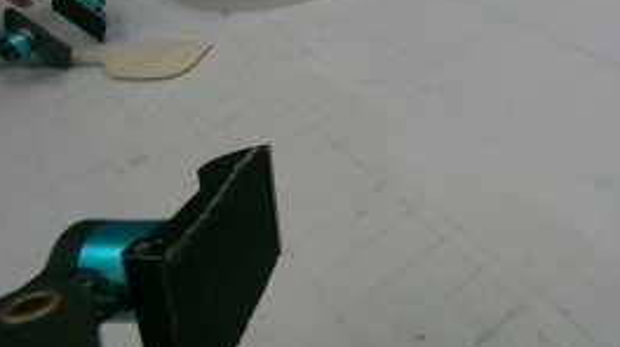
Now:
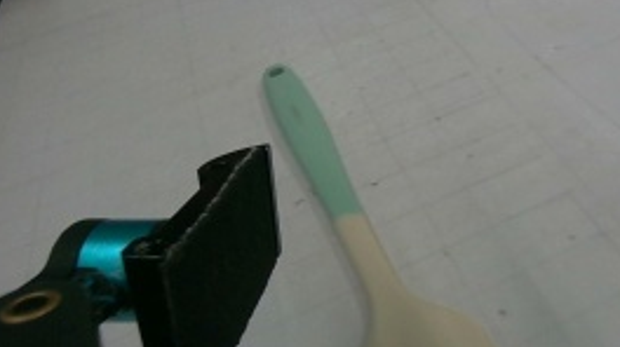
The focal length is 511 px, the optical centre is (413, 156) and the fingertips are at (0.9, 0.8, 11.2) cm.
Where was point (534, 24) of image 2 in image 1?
[301, 25]
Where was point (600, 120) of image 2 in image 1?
[340, 78]
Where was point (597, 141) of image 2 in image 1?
[337, 91]
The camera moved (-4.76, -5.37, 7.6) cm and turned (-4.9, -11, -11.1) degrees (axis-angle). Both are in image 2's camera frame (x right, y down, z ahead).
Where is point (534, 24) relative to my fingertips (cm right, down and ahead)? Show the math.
In image 1: (301, 25)
Lens distortion: small
Corrected for the turn = (301, 25) rotated by (4.9, 11, 11.1) degrees = (430, -30)
Parallax in x = 430 − 534 = -104 px
Pixels from centre = 430 − 413 = 17 px
Depth = (focal length × move right − pixels from centre × move ahead) / parallax = (511 × (-4.76) − 17 × 7.6) / (-104) = (-2432.36 − 129.2) / (-104) = -2561.56 / (-104) = 24.6 cm
Right of the camera = (x − centre x) × depth / focal length = (534 − 413) × 24.6 / 511 = 5.8 cm
Down from the camera = (y − centre y) × depth / focal length = (24 − 156) × 24.6 / 511 = -6.4 cm
Offset = (right, down, depth) − fingertips = (5.8, -6.4, 24.6) − (0.9, 0.8, 11.2) = (4.9, -7.2, 13.4) cm
If I closed now, would that point be between the fingertips? no
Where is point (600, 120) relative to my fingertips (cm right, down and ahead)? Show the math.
In image 1: (340, 78)
Lens distortion: small
Corrected for the turn = (340, 78) rotated by (4.9, 11, 11.1) degrees = (458, 30)
Parallax in x = 458 − 600 = -142 px
Pixels from centre = 458 − 413 = 45 px
Depth = (focal length × move right − pixels from centre × move ahead) / parallax = (511 × (-4.76) − 45 × 7.6) / (-142) = (-2432.36 − 342) / (-142) = -2774.36 / (-142) = 19.5 cm
Right of the camera = (x − centre x) × depth / focal length = (600 − 413) × 19.5 / 511 = 7.1 cm
Down from the camera = (y − centre y) × depth / focal length = (120 − 156) × 19.5 / 511 = -1.4 cm
Offset = (right, down, depth) − fingertips = (7.1, -1.4, 19.5) − (0.9, 0.8, 11.2) = (6.2, -2.2, 8.3) cm
If I closed now, would that point be between the fingertips? no
